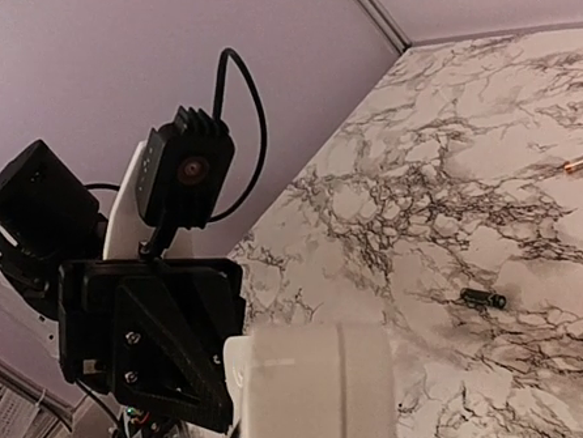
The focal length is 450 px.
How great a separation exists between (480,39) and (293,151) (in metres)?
0.393

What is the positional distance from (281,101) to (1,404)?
91.5cm

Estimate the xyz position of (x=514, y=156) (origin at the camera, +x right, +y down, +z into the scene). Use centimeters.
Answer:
(23.3, -6.3, 42.8)

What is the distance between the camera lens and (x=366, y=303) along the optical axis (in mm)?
451

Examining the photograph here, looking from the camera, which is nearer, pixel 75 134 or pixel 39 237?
pixel 39 237

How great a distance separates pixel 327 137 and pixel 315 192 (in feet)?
0.681

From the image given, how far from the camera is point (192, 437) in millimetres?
495

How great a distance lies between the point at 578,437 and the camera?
0.222m

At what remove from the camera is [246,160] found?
80.3 cm

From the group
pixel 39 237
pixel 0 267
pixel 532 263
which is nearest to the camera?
pixel 39 237

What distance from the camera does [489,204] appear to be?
414mm

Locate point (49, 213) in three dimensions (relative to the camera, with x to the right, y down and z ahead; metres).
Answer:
(-0.144, -0.001, 0.241)

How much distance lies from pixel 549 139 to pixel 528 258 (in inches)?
5.64

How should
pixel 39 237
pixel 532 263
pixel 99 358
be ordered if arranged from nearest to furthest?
pixel 99 358 → pixel 39 237 → pixel 532 263

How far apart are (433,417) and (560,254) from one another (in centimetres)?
16.3

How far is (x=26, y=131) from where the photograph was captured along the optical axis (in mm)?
652

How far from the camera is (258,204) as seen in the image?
830 mm

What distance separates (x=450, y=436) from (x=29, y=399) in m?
0.796

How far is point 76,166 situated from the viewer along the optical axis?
2.280 ft

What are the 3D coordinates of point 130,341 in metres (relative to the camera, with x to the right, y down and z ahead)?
(-0.074, 0.058, 0.195)

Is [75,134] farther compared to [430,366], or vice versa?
[75,134]

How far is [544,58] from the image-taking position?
1.591ft

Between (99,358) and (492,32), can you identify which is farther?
(492,32)
